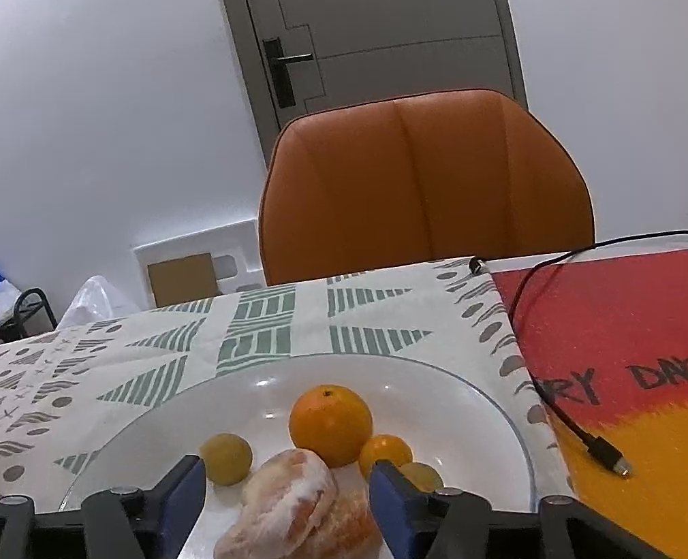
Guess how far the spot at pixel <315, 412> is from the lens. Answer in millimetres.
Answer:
239 millimetres
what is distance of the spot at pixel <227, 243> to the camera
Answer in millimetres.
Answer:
1715 millimetres
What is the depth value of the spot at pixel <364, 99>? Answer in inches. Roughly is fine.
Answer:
62 inches
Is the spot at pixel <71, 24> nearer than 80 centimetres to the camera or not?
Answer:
no
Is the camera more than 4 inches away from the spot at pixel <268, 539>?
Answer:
yes
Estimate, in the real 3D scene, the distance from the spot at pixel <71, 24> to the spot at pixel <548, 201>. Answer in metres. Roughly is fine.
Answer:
1.65 metres
